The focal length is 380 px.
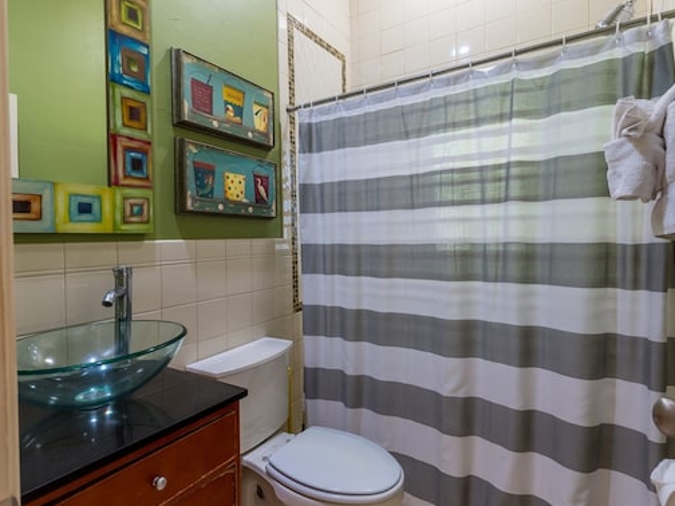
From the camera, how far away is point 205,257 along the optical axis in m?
1.46

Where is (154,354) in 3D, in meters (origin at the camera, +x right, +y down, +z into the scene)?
(-0.44, 0.24, 0.90)

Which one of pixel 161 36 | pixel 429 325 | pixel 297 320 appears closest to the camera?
pixel 161 36

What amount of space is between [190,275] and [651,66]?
1.63 m

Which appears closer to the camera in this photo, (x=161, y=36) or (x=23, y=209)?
(x=23, y=209)

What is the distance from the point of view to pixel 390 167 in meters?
1.61

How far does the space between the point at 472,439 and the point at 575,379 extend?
0.46 meters

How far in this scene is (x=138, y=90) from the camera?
121cm

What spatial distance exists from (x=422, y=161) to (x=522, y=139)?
1.18 ft

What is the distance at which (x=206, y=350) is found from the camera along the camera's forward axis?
1442mm

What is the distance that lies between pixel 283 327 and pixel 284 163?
80 centimetres

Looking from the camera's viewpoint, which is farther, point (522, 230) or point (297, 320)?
point (297, 320)

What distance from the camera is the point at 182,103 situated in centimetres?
132

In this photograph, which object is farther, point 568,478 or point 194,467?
point 568,478

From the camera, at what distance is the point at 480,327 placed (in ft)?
4.89

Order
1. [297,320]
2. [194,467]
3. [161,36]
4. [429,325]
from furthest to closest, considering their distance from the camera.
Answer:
[297,320], [429,325], [161,36], [194,467]

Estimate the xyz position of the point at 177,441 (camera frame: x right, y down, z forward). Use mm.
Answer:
(-363, 424, 853)

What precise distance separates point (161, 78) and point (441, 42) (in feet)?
5.21

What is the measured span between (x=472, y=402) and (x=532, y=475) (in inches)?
11.8

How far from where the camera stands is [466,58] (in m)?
2.11

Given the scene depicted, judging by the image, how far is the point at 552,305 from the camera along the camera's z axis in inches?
53.2

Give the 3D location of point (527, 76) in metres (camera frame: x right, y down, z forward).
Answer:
(0.66, -0.62, 1.36)

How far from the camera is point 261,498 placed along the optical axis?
1437mm
